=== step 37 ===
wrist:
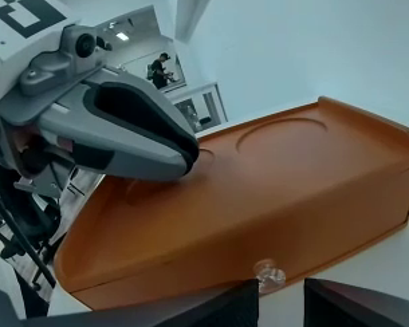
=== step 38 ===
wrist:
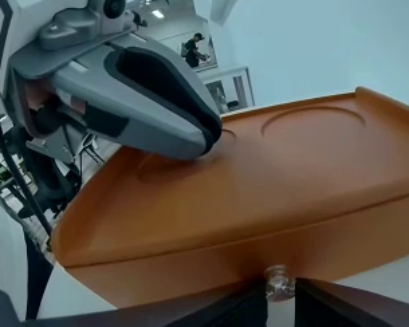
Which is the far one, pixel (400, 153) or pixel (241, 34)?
Pixel (241, 34).

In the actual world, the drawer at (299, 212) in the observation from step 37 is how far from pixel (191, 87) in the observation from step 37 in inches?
84.8 inches.

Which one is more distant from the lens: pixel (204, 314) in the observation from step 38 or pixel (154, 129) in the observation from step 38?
Pixel (154, 129) in the observation from step 38.

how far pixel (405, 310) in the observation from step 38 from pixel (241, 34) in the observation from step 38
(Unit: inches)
86.5 inches.

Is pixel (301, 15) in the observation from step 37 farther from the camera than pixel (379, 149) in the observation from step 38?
Yes.

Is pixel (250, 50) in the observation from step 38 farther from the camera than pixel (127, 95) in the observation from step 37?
Yes.

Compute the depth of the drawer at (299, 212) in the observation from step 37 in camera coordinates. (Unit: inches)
3.9 inches.

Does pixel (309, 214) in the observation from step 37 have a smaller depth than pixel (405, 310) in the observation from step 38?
No.

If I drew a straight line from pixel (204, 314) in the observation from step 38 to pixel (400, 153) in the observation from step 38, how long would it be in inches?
5.4 inches.

